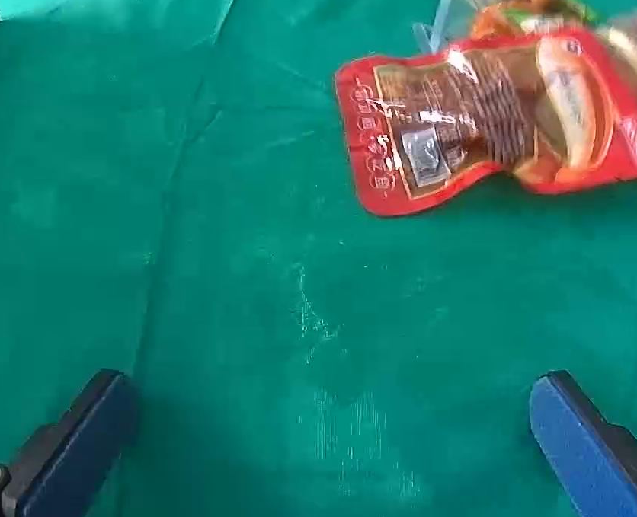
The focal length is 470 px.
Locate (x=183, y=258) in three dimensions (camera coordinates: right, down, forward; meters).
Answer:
(-0.040, 0.000, 0.134)

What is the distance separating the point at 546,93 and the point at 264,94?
0.11 meters

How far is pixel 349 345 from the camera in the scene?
0.12 meters

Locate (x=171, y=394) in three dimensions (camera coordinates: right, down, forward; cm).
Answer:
(-3.7, 3.5, 11.1)

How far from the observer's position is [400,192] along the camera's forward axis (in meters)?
0.15

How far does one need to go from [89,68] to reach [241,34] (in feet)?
0.25

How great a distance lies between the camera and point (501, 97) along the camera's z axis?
0.15m

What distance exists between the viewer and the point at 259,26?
0.694 ft

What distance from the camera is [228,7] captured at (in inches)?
8.80

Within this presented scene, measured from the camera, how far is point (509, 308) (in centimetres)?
12.5

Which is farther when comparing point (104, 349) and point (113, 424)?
point (104, 349)

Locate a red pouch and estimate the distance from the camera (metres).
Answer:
(494, 113), 0.149 metres

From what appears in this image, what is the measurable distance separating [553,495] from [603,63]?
0.519ft

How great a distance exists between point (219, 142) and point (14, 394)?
0.11 m

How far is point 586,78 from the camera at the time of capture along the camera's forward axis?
148mm

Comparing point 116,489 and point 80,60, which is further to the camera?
point 80,60

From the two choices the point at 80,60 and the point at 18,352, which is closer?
the point at 18,352

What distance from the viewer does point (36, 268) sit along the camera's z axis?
13.0 centimetres
